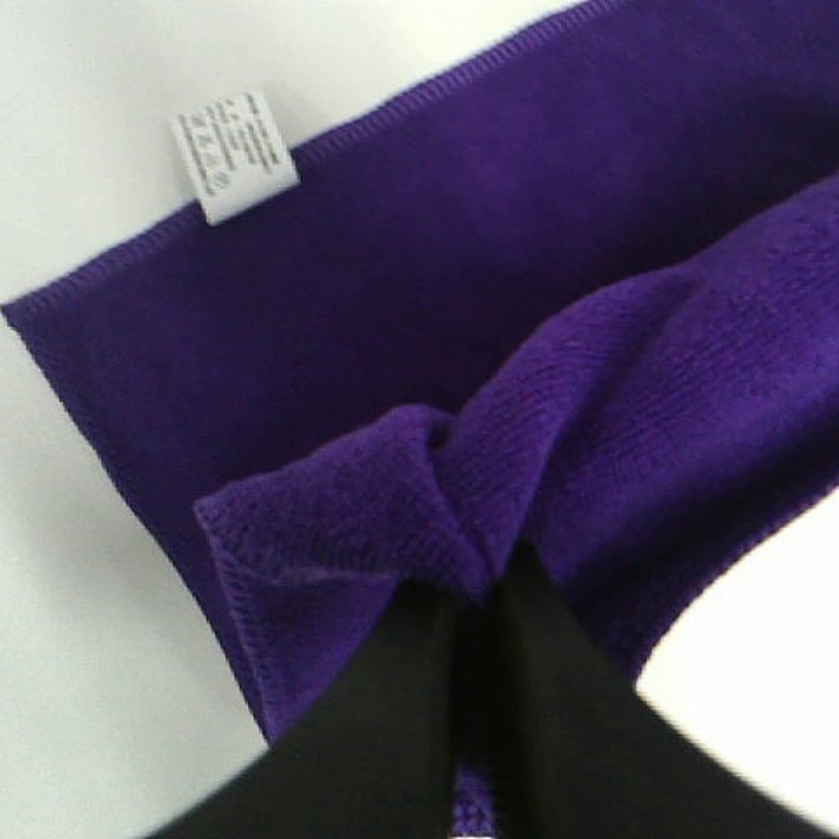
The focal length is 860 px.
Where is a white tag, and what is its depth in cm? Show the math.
Pixel: (235, 159)
Opposite edges: (211, 104), (256, 205)
Apparent span = √((256 − 211)² + (205 − 104)²) = 111 px
Physical span ≈ 2.9 cm
Distance = focal length × physical span ÷ apparent span = 860 × 2.9 ÷ 111 = 22.5 cm
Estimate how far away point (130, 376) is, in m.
0.219
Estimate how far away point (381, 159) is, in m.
0.232
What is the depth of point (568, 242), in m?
0.234
